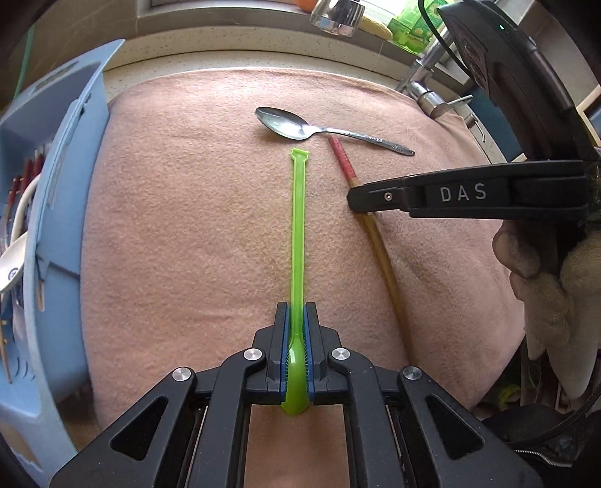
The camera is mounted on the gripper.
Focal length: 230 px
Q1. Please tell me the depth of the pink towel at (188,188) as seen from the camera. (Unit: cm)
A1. 13.1

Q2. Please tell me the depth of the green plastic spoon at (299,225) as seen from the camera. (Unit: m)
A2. 0.140

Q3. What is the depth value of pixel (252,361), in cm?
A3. 7.4

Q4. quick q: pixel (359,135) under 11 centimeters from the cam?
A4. no

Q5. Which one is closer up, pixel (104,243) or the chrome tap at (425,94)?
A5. pixel (104,243)

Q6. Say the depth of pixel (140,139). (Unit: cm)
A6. 13.1

